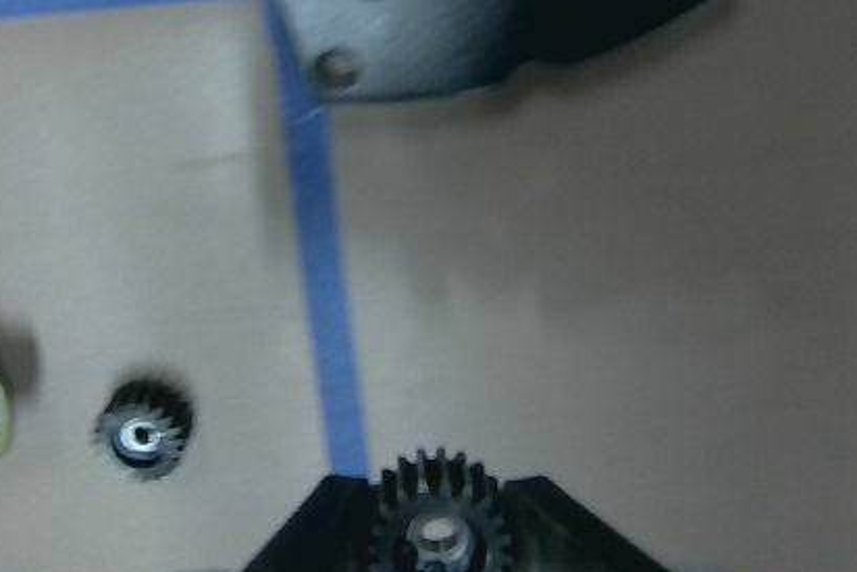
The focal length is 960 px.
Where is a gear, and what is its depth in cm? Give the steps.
Location: (442, 487)
Edges: (373, 531), (508, 531)
Size in the image = 508 - 373 = 135 px
Physical size ≈ 1.9 cm
Distance from the camera = focal length * physical size / size in the image = 960 * 1.9 / 135 = 13.5 cm
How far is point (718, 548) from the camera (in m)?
0.234
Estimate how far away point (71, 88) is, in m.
0.213
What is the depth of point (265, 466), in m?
0.236
